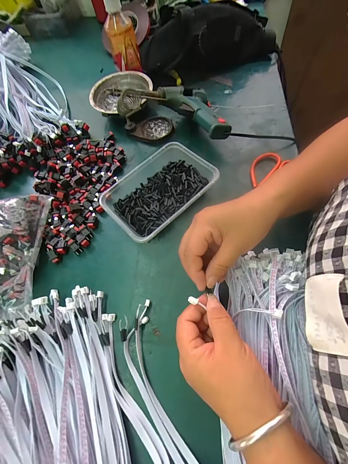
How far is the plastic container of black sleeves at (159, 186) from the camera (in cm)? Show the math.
Endpoints: (118, 224), (197, 155)
Actual size: about 16.8 cm
Size in pixels = sqrt((197 - 118)^2 + (224 - 155)^2) = 105 px
Focal length: about 220 px
Distance = focal length * actual size / size in pixels = 220 * 16.8 / 105 = 35.2 cm
